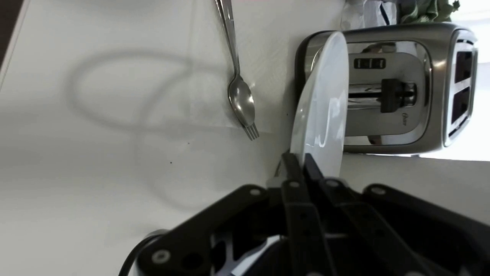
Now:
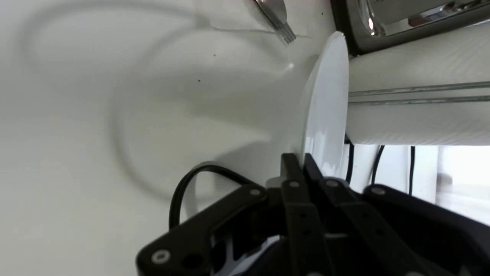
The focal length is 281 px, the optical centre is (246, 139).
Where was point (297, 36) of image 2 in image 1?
[261, 134]
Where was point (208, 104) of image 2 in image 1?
[175, 183]
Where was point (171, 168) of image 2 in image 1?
[131, 234]
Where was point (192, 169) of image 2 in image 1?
[149, 236]
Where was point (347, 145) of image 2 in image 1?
hidden
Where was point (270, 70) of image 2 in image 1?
[234, 158]
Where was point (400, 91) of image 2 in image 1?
hidden
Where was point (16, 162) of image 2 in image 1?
[9, 222]
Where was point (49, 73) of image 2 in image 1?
[54, 154]
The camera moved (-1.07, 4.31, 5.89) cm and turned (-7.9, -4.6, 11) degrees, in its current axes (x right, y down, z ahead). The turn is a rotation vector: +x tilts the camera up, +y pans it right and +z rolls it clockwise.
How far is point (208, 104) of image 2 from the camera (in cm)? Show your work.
Match in image 1: (175, 183)
Lens distortion: small
Corrected for the turn = (175, 183) rotated by (7.9, 4.6, -11) degrees = (205, 154)
Disparity in y = 154 - 104 = 50 px
Pixels from centre = 154 - 139 = 15 px
Depth = (focal length · move down - pixels from centre · move ahead) / disparity = (281 · 4.31 - 15 · 5.89) / 50 = (1211.11 - 88.35) / 50 = 1122.76 / 50 = 22.5 cm
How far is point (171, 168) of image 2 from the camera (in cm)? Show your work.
Match in image 1: (131, 234)
Lens distortion: small
Corrected for the turn = (131, 234) rotated by (7.9, 4.6, -11) degrees = (176, 207)
Disparity in y = 207 - 168 = 39 px
Pixels from centre = 207 - 139 = 68 px
Depth = (focal length · move down - pixels from centre · move ahead) / disparity = (281 · 4.31 - 68 · 5.89) / 39 = (1211.11 - 400.52) / 39 = 810.59 / 39 = 20.8 cm
